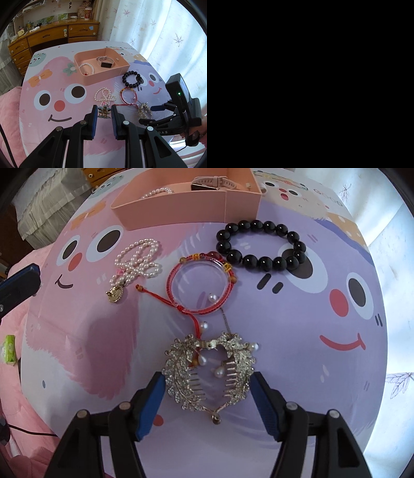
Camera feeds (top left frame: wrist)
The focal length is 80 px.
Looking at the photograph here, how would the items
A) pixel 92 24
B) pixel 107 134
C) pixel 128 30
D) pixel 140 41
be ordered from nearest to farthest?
pixel 107 134 → pixel 140 41 → pixel 128 30 → pixel 92 24

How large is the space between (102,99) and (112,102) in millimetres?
29

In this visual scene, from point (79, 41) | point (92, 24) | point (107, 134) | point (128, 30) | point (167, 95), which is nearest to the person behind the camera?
point (107, 134)

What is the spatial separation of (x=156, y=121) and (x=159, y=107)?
82 millimetres

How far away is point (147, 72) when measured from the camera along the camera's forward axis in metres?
0.357

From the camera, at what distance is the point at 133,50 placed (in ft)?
1.578

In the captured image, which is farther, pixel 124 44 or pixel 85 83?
pixel 124 44

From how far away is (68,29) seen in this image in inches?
23.73

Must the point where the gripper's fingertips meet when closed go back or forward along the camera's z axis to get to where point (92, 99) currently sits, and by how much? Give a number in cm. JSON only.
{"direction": "forward", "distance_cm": 9.6}

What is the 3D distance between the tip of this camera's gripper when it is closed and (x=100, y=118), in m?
0.083

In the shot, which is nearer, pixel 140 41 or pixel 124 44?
pixel 140 41

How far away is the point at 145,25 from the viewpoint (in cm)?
32.3

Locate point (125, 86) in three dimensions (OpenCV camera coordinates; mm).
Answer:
(80, -6, 277)

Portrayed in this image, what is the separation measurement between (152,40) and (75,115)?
538 mm

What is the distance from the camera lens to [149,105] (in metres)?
0.248

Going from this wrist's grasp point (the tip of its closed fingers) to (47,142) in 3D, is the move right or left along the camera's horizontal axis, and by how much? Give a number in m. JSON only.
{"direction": "left", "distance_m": 0.048}

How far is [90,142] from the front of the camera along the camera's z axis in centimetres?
15.9

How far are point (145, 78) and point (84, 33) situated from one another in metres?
0.792

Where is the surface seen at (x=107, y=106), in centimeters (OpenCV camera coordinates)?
(1.3, 5.3, 22.0)

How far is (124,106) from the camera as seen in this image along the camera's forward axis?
230 millimetres

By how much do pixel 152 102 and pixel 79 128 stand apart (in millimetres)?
284

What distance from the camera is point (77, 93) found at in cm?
22.8

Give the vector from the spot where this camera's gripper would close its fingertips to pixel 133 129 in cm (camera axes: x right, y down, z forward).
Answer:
(2.9, 0.5, -6.5)

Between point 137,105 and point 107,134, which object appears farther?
point 137,105

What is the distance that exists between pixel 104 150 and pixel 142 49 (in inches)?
22.25

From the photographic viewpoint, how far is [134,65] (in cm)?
36.6

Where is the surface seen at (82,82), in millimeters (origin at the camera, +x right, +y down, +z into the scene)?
(-62, -17, 240)
